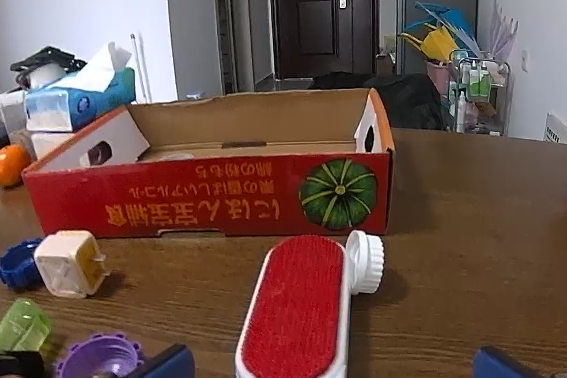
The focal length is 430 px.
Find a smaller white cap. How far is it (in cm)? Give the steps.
Pixel: (366, 262)
Opposite edges: (364, 232), (364, 294)
Apparent size = 294 - 232 = 62 px
Actual size: about 3.8 cm
Depth = focal length * actual size / apparent size = 430 * 3.8 / 62 = 26.4 cm
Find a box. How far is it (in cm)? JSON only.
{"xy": [219, 201], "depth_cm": 32.0}
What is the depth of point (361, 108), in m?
0.50
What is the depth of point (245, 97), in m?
0.49
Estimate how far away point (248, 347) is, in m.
0.20
